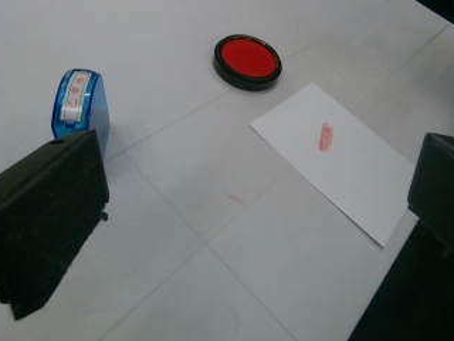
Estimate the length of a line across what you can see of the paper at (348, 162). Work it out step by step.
Physical size: about 14.6 cm
Edge pixels: (283, 104), (404, 213)
Size in the image = sqrt((404 - 283)^2 + (213 - 104)^2) = 163 px
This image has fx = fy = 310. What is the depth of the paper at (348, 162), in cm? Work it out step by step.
Depth = focal length * physical size / size in the image = 310 * 14.6 / 163 = 27.8 cm
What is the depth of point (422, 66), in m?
0.406
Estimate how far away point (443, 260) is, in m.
0.253
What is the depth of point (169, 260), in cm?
19.5
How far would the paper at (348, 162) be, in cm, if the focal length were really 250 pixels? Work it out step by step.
Depth = focal length * physical size / size in the image = 250 * 14.6 / 163 = 22.4 cm
